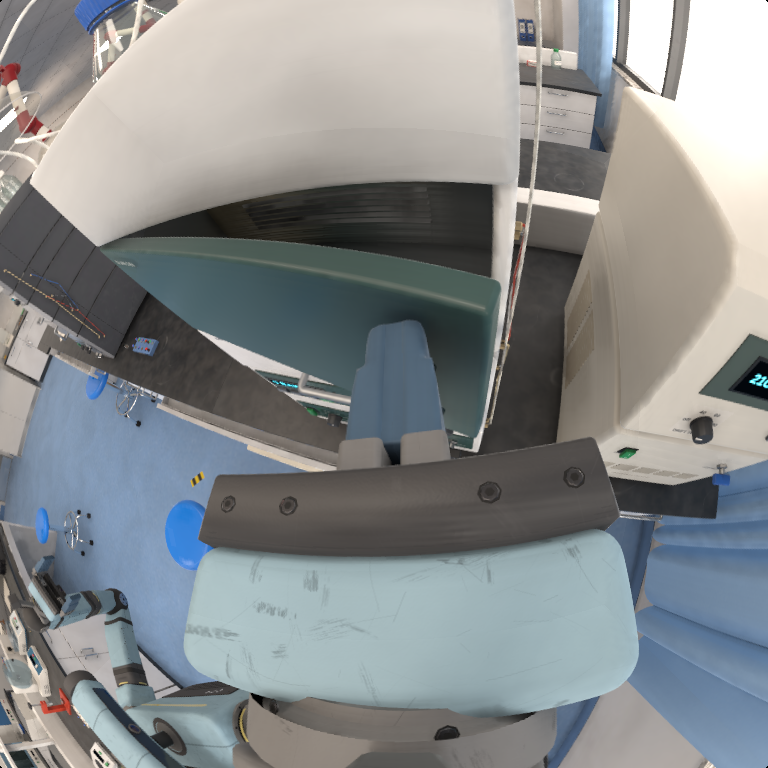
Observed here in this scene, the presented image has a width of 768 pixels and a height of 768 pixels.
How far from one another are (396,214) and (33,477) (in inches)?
215.56

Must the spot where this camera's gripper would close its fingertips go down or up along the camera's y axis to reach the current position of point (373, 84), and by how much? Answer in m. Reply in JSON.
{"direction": "up", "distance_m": 0.100}

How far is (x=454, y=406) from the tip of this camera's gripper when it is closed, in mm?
85

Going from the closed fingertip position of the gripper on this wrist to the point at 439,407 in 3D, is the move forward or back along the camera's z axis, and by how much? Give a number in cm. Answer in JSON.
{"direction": "back", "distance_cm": 4.4}

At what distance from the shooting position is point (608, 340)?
40.2 centimetres

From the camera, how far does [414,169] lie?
120 millimetres

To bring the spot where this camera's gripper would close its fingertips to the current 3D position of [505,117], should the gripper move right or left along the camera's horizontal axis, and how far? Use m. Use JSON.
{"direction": "right", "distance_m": 0.036}

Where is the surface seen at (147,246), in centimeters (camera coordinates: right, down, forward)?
(-17.9, -10.4, 18.7)

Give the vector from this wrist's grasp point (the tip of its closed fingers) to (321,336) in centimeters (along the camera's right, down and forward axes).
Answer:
(-4.6, -1.9, 6.1)

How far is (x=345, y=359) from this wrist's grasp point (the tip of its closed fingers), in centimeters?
9.1

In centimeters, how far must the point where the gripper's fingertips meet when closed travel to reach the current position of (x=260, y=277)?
8.3

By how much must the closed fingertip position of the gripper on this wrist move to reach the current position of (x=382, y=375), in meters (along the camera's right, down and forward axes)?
(-0.009, 0.007, -0.032)

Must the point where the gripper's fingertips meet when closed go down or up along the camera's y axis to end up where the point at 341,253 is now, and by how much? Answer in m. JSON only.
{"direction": "up", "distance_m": 0.042}

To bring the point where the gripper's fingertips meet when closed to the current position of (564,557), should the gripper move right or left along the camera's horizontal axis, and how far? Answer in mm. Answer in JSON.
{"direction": "right", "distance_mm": 23}

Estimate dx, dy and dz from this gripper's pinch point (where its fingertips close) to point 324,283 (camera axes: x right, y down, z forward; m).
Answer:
(-0.032, -0.031, -0.004)

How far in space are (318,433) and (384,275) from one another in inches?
28.98

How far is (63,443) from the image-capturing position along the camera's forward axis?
2413 millimetres

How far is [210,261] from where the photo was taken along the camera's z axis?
15.4cm

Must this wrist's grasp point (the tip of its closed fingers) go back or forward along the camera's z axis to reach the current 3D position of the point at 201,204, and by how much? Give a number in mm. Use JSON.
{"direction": "forward", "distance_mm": 34}
